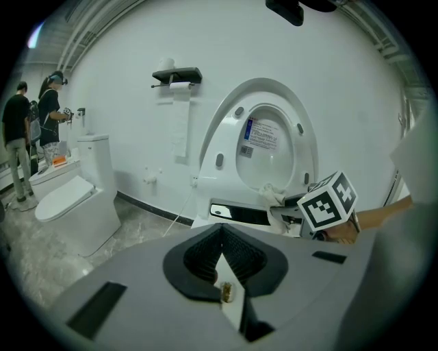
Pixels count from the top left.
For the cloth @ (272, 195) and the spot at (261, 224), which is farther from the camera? The spot at (261, 224).
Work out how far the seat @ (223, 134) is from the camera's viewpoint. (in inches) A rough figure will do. 12 inches.
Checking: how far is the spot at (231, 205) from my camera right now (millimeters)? 344 millimeters.
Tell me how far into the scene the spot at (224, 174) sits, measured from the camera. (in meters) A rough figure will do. 0.30 meters.
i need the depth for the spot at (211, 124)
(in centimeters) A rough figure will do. 30 centimeters.
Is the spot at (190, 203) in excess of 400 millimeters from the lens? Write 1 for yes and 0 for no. 1
